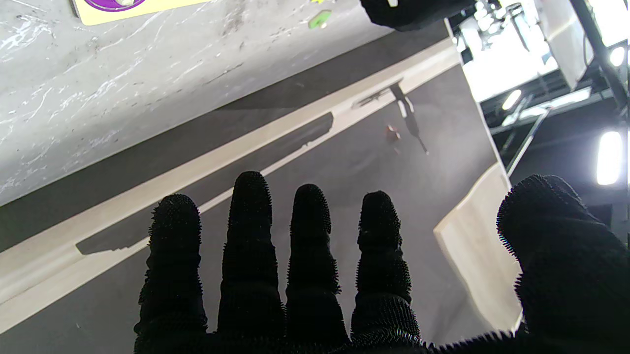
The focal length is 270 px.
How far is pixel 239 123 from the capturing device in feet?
1.969

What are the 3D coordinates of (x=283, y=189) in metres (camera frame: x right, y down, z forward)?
(-0.064, 0.021, 0.629)

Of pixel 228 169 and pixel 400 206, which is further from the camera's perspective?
pixel 400 206

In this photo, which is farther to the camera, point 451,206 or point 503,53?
point 503,53

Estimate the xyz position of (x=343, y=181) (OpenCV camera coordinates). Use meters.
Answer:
(0.088, 0.005, 0.717)

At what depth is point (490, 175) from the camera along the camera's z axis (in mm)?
1044

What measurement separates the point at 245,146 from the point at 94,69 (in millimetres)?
360

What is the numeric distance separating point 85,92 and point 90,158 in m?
0.198

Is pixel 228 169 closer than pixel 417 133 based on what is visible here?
Yes

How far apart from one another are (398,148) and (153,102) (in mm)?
671

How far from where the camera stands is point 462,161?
3.183 ft

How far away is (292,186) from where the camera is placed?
2.107 feet

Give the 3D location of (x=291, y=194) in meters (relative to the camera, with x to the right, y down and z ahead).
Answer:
(-0.047, 0.034, 0.637)

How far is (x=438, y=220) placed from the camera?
0.869 meters

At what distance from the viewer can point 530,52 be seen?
115.50 inches

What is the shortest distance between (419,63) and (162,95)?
2.803 ft

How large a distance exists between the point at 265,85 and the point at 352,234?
1.404 ft

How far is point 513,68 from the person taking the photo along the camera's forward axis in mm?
3139

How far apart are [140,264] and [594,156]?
4349mm

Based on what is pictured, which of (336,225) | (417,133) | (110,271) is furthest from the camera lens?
(417,133)

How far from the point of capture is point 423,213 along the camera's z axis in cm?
84.0

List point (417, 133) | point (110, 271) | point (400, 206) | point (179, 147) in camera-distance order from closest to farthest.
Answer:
point (110, 271), point (179, 147), point (400, 206), point (417, 133)

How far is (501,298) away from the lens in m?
0.979
